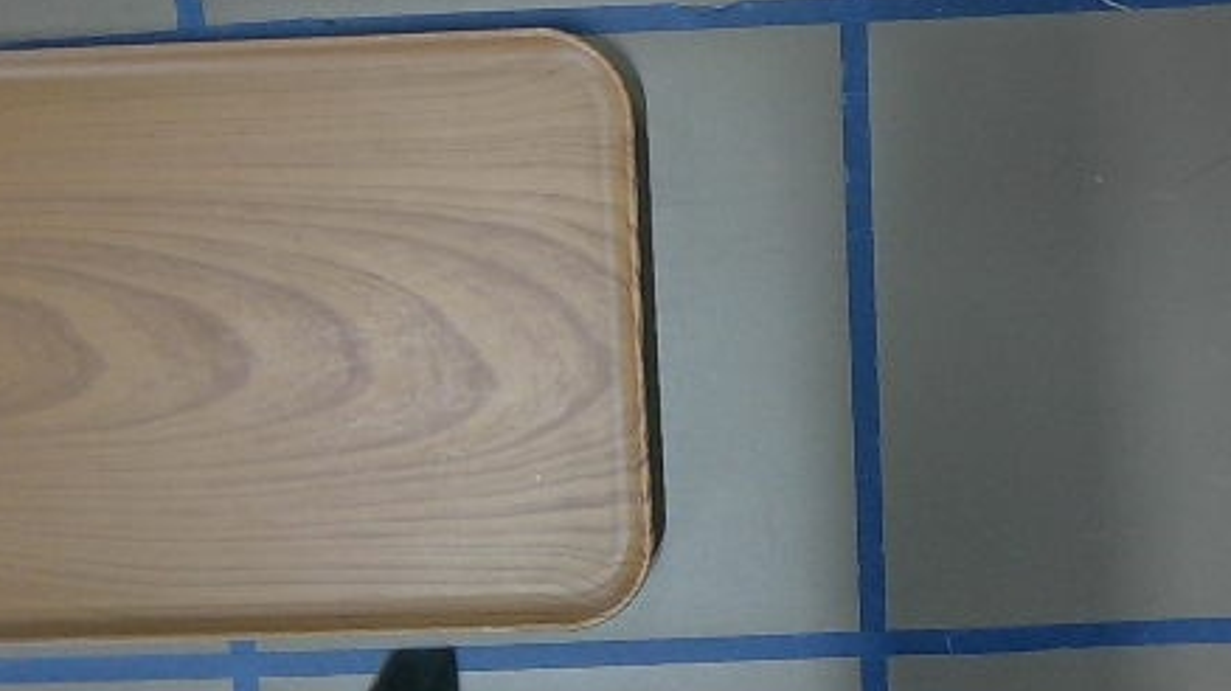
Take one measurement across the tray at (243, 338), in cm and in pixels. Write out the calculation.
Physical span ≈ 22.6 cm
Edge pixels: (228, 42), (250, 632)
Span in pixels = √((250 − 228)² + (632 − 42)²) = 590 px
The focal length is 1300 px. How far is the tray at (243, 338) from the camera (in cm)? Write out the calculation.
Distance from the camera = focal length × physical span / span in pixels = 1300 × 22.6 / 590 = 49.8 cm
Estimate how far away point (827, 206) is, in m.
0.483
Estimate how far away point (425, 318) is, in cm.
48.9
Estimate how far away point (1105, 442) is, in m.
0.490
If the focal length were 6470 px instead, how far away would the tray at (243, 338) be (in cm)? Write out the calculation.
Distance from the camera = focal length × physical span / span in pixels = 6470 × 22.6 / 590 = 247.8 cm
